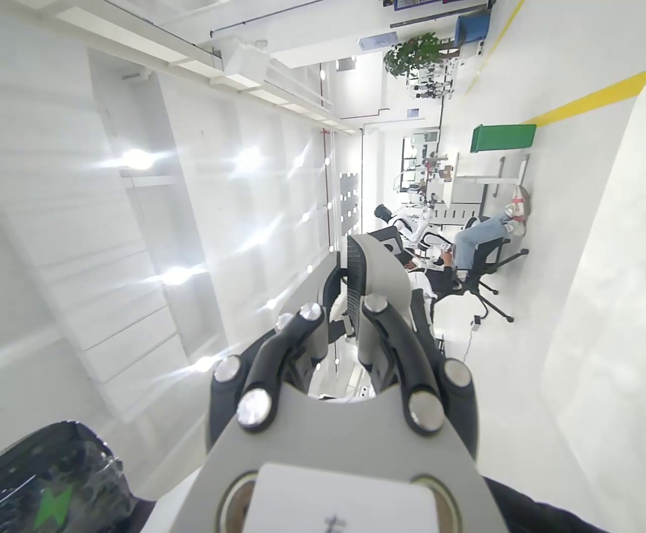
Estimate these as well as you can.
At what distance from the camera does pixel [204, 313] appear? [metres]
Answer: 4.50 m.
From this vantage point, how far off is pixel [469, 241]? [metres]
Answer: 2.21 m.
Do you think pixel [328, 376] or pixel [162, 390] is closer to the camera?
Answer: Pixel [162, 390].
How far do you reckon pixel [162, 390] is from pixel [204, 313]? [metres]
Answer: 1.36 m.
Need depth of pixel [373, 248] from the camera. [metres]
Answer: 0.11 m.
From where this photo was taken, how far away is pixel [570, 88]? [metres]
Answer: 1.58 m.
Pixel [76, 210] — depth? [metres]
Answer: 3.04 m.
